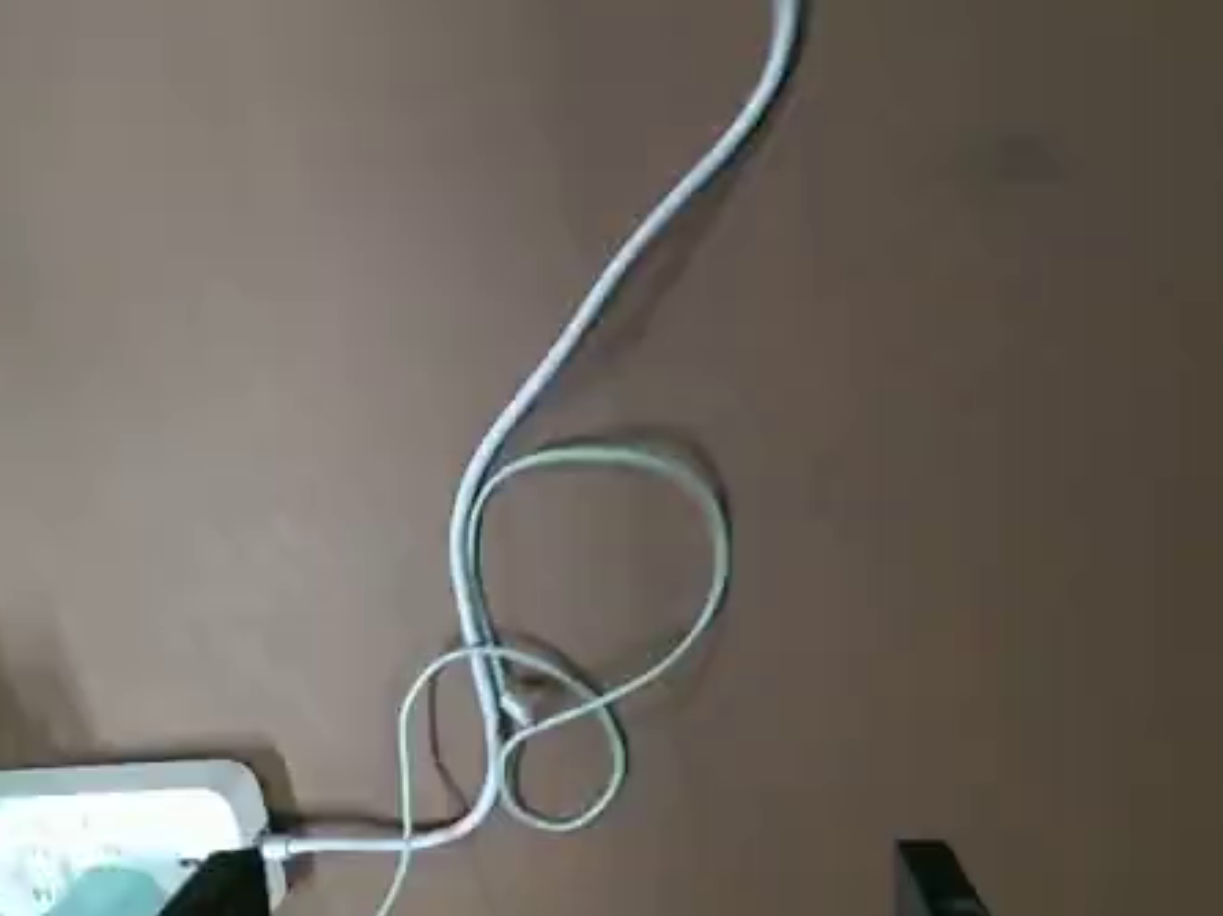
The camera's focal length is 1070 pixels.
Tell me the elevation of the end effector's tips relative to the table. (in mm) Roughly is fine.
309
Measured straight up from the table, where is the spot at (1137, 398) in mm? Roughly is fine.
0
